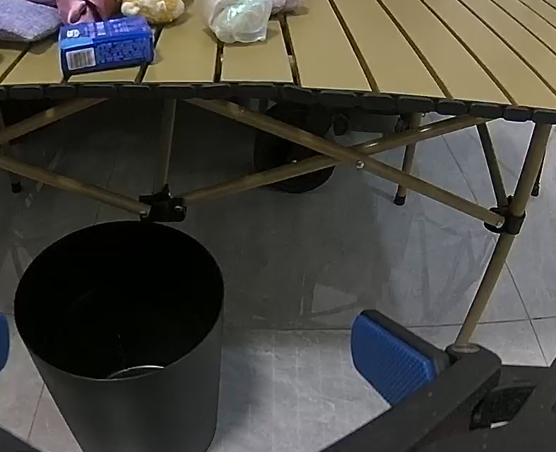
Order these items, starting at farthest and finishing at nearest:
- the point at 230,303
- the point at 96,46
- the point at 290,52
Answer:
the point at 230,303, the point at 290,52, the point at 96,46

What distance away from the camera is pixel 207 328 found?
1.928ft

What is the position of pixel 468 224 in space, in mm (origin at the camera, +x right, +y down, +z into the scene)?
(403, 2, 1061)

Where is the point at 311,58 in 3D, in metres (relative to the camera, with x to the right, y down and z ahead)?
(0.031, -0.138, 0.423)

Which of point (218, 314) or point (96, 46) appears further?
point (218, 314)

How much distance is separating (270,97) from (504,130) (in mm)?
1201

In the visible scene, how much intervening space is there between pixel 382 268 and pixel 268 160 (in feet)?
1.032

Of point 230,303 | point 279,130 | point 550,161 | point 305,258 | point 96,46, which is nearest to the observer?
point 96,46

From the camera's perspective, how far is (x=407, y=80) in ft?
1.324

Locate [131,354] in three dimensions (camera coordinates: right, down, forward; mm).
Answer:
(-200, 181, 699)

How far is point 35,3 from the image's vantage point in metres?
0.435

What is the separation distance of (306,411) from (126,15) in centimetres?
56.8

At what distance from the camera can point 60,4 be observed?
0.428 m

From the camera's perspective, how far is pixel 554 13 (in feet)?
2.072

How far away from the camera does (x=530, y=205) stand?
1122 millimetres

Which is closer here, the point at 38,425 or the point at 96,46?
the point at 96,46

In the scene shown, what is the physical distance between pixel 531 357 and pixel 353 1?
0.639 m

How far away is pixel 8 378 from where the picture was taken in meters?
0.706

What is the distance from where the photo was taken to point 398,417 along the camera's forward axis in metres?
0.070

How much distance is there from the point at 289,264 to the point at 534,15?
584 millimetres

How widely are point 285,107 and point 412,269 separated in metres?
0.395

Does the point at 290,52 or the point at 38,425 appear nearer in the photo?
the point at 290,52

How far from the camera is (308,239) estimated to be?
39.20 inches
